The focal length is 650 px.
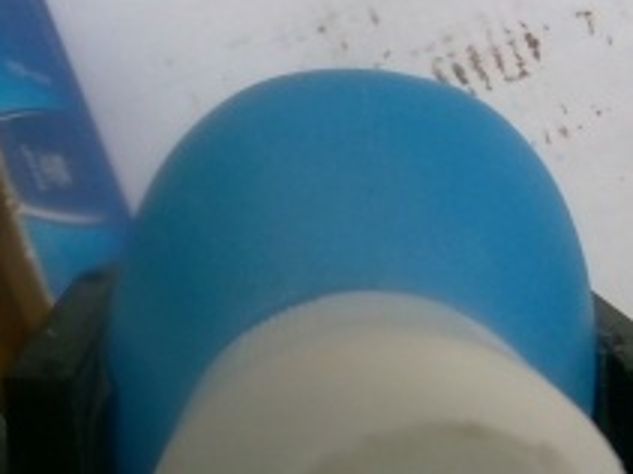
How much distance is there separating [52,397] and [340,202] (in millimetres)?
41

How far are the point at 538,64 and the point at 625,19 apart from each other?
5.5 cm

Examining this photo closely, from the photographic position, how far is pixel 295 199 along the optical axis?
7.9 cm

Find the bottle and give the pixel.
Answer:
[352,262]

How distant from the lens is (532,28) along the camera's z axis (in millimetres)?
402

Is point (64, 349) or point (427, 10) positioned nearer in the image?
point (64, 349)

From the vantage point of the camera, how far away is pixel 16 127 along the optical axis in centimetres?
27.0

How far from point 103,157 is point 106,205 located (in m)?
0.041

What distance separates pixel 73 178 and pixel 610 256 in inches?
12.70

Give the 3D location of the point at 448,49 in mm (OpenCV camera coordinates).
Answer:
(77, -112, 402)

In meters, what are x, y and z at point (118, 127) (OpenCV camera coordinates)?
(-0.124, -0.068, 0.400)

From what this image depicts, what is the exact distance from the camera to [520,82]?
0.406 metres

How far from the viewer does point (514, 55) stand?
404mm

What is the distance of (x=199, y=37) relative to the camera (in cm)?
39.6

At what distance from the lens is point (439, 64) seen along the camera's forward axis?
403mm

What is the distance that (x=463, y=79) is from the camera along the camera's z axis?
0.405 meters

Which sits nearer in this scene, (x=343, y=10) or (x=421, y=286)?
(x=421, y=286)
